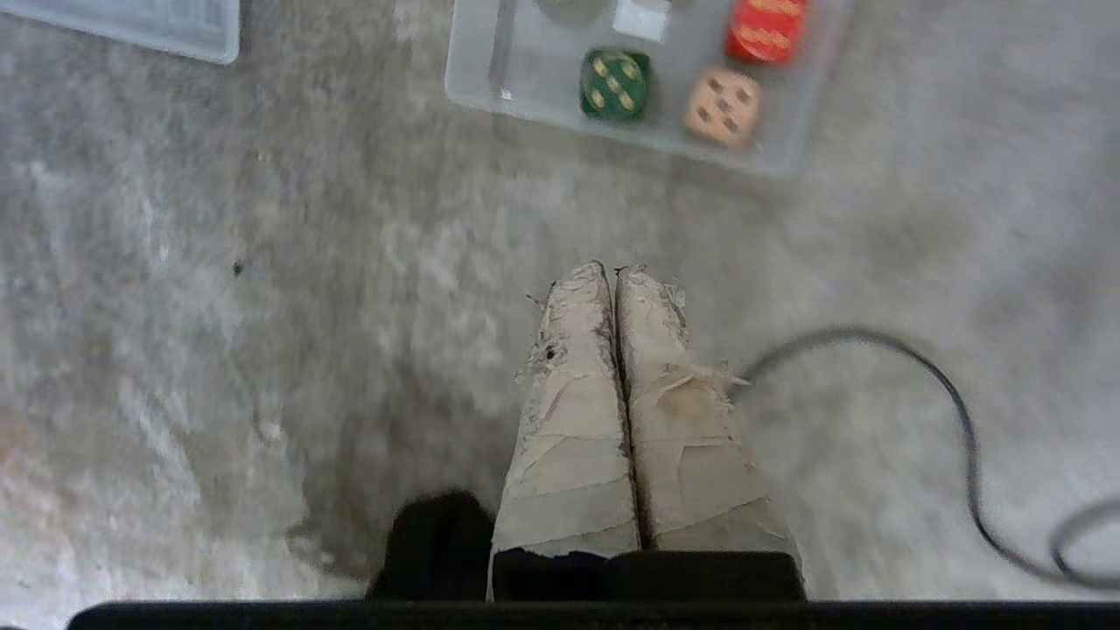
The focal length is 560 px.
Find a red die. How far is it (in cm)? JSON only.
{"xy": [759, 40], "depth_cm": 40.1}
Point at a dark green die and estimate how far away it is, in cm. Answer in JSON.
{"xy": [616, 68], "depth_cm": 42.4}
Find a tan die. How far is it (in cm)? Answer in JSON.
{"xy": [724, 101], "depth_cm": 42.1}
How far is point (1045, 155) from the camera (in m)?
0.440
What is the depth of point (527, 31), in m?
0.474
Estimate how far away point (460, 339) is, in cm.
58.5
